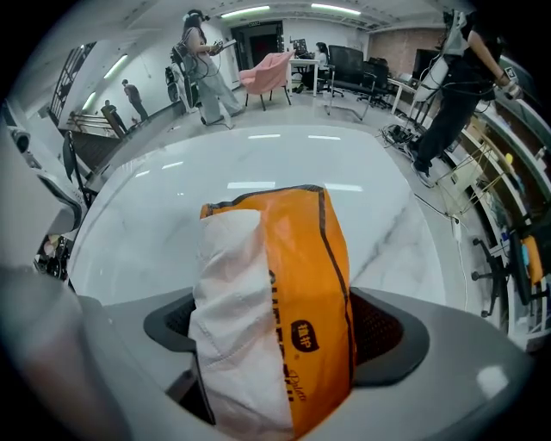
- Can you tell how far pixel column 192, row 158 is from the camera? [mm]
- Approximately 235mm.
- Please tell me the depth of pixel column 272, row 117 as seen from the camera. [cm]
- Depth: 133.3cm.
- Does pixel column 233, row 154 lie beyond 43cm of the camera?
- no
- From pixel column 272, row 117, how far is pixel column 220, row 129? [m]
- Estimated: 0.645m.
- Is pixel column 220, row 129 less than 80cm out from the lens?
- no
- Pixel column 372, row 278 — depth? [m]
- 0.110m or so.
